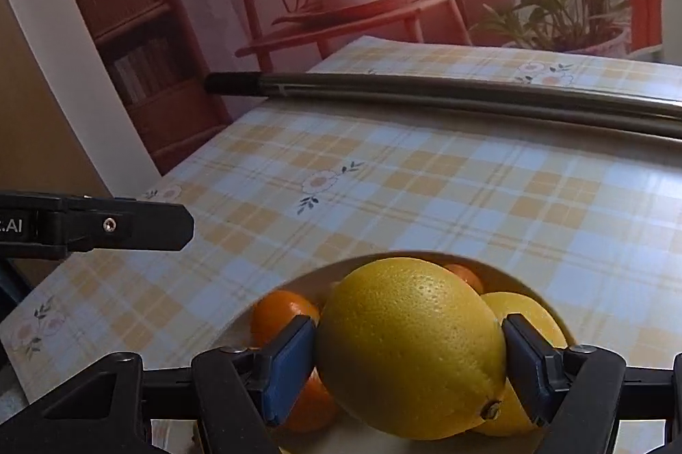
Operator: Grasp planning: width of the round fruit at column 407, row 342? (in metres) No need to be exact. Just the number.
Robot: 0.05
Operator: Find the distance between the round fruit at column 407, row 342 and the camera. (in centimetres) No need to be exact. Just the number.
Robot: 12
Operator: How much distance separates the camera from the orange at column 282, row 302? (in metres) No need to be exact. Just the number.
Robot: 0.26
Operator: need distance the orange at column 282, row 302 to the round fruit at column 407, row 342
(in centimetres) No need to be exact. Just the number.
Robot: 16
